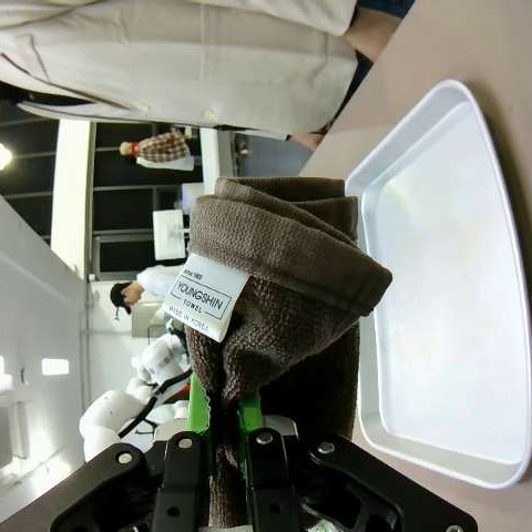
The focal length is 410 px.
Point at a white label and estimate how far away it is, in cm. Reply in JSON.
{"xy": [205, 290], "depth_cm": 11.3}
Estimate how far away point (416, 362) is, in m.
0.409
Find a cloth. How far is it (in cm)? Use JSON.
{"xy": [282, 229], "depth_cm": 10.2}
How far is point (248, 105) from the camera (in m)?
0.646
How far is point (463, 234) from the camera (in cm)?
32.4
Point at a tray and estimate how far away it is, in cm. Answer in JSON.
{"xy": [447, 405], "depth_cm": 34.6}
